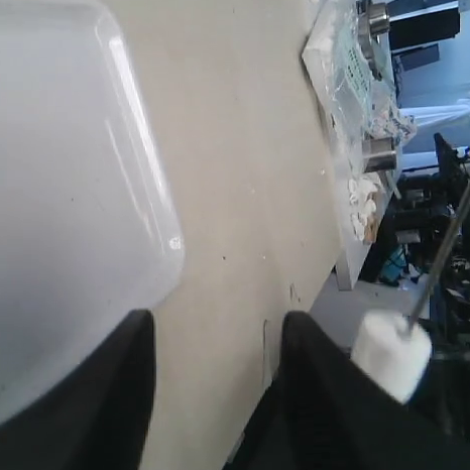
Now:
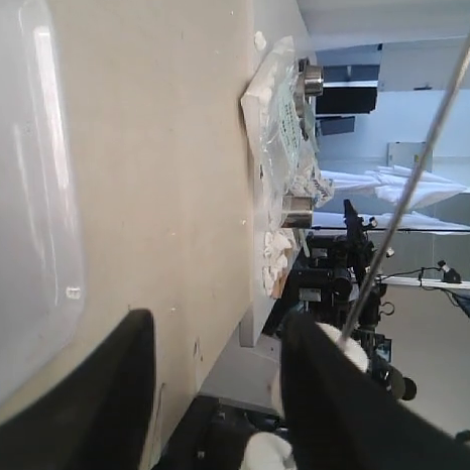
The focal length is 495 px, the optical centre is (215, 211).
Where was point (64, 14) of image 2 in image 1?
[128, 18]
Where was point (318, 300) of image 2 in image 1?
[417, 240]
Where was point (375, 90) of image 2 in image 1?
[457, 11]
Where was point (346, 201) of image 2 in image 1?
[436, 135]
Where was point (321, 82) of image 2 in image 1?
[386, 18]
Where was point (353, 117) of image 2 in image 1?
[436, 45]
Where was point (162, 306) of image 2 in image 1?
[253, 256]
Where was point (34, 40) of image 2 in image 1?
[111, 50]
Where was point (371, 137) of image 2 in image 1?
[460, 62]
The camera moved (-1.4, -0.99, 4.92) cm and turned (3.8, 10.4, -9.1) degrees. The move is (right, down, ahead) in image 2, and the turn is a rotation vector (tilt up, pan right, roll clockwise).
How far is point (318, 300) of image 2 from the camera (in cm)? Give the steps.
Same point in image 1: (417, 240)
Lens distortion: small
Corrected for the turn = (417, 240) rotated by (-3.8, -10.4, 9.1) degrees = (311, 294)
Disparity in x = 311 − 318 = -7 px, too small to triangulate
Estimated depth ≈ 145.2 cm
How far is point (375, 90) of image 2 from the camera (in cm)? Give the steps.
Same point in image 1: (457, 11)
Lens distortion: small
Corrected for the turn = (457, 11) rotated by (-3.8, -10.4, 9.1) degrees = (373, 91)
Disparity in x = 373 − 375 = -2 px, too small to triangulate
Estimated depth ≈ 515.6 cm
